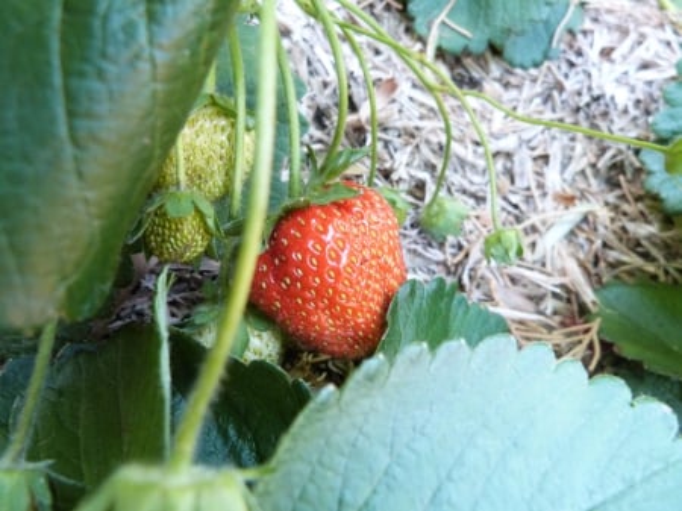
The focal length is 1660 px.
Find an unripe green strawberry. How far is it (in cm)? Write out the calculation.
Pixel: (206, 153)
Edges: (185, 188), (231, 117)
Apparent span = sqrt((231 - 185)^2 + (188 - 117)^2) = 85 px
Real span ≈ 1.8 cm
Depth = focal length * real span / apparent span = 1660 * 1.8 / 85 = 35.2 cm
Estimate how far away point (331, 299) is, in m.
0.37
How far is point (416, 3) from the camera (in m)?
0.44
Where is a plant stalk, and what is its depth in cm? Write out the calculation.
Pixel: (238, 123)
Edges: (237, 31), (238, 216)
Apparent span = sqrt((238 - 237)^2 + (216 - 31)^2) = 185 px
Real span ≈ 3.9 cm
Depth = focal length * real span / apparent span = 1660 * 3.9 / 185 = 35.0 cm
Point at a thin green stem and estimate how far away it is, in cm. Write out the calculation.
Pixel: (567, 125)
Edges: (463, 93), (664, 152)
Apparent span = sqrt((664 - 463)^2 + (152 - 93)^2) = 209 px
Real span ≈ 5.0 cm
Depth = focal length * real span / apparent span = 1660 * 5.0 / 209 = 39.7 cm
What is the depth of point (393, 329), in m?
0.37
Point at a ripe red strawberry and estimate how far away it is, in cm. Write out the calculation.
Pixel: (332, 273)
Edges: (300, 346), (369, 188)
Apparent span = sqrt((369 - 300)^2 + (346 - 188)^2) = 172 px
Real span ≈ 3.9 cm
Depth = focal length * real span / apparent span = 1660 * 3.9 / 172 = 37.6 cm
